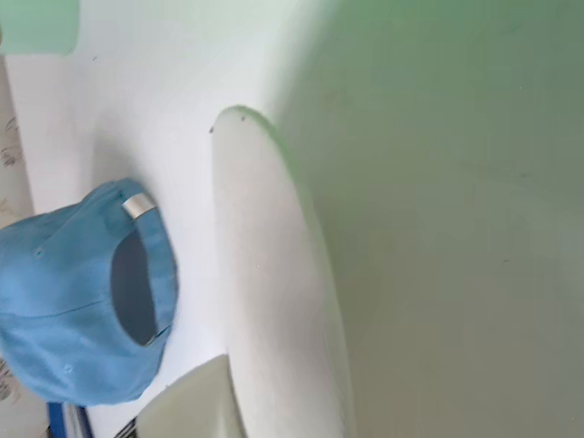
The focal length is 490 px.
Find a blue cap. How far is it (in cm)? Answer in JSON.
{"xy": [66, 292], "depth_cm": 33.2}
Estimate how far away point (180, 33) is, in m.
0.29
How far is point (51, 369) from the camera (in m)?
0.35
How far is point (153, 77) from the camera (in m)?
0.33
